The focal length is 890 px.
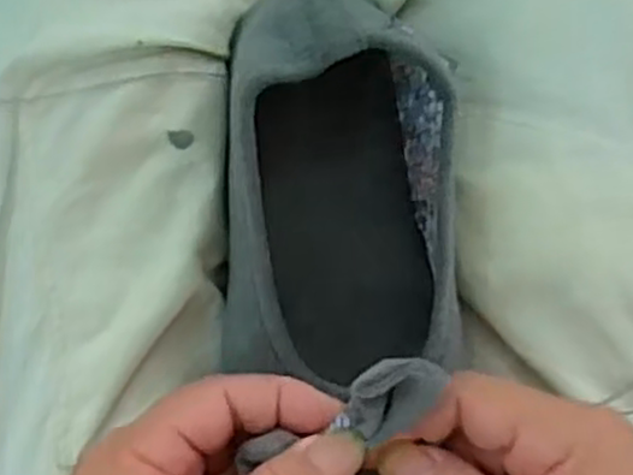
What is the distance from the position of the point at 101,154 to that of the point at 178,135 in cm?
3.0

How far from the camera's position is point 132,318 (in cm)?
32.0

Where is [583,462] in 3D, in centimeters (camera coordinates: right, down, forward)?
(8.0, 6.8, 27.3)

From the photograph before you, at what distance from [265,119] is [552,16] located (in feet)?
0.374

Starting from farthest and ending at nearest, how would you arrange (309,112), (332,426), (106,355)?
(309,112), (106,355), (332,426)

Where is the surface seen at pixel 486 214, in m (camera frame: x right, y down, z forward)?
(0.065, -0.009, 0.348)

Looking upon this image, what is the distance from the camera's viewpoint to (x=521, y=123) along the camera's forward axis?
13.54 inches

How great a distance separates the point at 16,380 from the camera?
1.076 feet

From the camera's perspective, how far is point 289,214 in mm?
347

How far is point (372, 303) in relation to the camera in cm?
34.8

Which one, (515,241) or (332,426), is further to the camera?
(515,241)

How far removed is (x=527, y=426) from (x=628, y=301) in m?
0.091

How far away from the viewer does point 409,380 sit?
27.3 centimetres

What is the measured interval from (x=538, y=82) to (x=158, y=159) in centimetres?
14.6

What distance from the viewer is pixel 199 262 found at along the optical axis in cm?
33.2

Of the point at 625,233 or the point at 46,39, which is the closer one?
the point at 46,39

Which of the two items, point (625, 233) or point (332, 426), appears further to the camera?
point (625, 233)

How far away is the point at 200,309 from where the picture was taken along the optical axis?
13.14 inches

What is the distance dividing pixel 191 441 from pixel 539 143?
17.3cm

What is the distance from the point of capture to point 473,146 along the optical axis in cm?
34.9

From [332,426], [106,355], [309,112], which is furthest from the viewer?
[309,112]

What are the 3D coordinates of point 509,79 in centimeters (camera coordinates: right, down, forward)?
(7.2, -6.0, 34.3)

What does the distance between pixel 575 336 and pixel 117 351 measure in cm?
17.3
